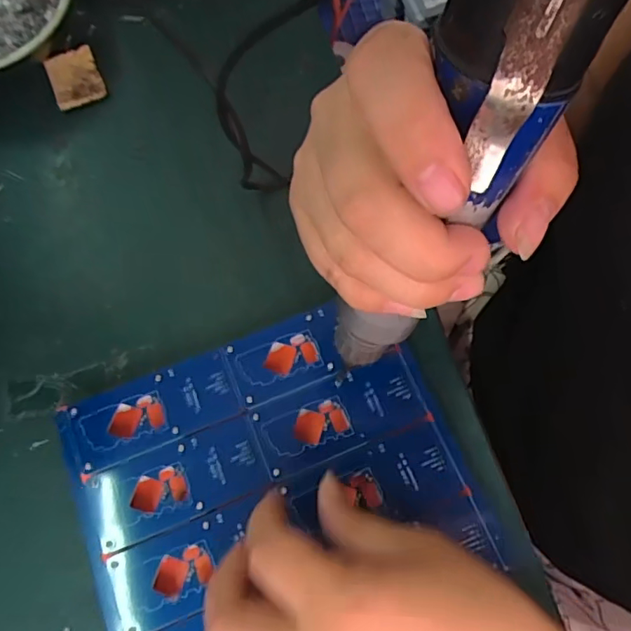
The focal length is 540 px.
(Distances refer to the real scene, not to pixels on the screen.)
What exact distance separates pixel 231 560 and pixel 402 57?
20.0cm

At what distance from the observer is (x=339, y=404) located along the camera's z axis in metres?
0.289

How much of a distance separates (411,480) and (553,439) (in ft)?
0.236

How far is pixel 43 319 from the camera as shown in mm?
337

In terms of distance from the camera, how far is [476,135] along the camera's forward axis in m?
0.129

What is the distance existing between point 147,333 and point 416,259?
21.8 centimetres

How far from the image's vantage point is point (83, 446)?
11.20 inches

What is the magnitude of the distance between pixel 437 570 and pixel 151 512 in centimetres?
14.9

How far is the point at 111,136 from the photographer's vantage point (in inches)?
14.56

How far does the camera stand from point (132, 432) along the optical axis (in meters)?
0.288

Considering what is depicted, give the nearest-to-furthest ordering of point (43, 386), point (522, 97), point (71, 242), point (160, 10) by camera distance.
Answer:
point (522, 97), point (43, 386), point (71, 242), point (160, 10)

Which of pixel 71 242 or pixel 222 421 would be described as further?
pixel 71 242

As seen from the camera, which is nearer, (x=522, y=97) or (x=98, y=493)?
(x=522, y=97)

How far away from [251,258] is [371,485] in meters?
0.151

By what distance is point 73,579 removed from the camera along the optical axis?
10.98 inches

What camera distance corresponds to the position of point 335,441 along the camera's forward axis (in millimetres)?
282

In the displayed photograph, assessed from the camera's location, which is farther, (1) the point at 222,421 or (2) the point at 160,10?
(2) the point at 160,10

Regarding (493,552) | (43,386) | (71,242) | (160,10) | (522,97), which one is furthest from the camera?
(160,10)

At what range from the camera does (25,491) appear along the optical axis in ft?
0.971

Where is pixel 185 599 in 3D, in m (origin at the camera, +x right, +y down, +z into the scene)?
(-0.062, 0.135, 0.259)

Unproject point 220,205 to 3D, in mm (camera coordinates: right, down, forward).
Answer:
(-60, -69, 343)

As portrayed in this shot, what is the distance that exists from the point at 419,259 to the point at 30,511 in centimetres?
25.8

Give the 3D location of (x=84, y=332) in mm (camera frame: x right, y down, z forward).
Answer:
(-141, 10, 331)
